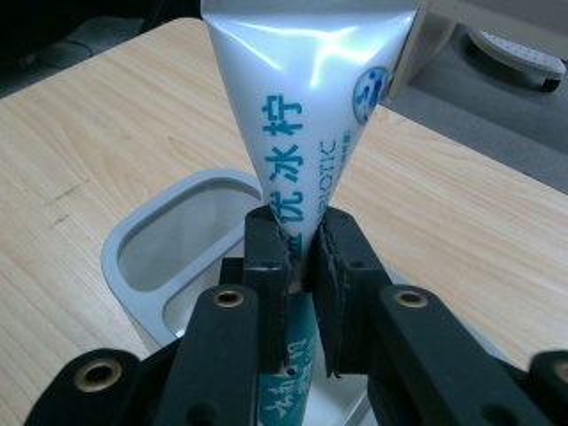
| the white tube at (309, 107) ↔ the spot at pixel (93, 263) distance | 237 mm |
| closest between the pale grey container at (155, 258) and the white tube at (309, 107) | The white tube |
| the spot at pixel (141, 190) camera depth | 302 mm |
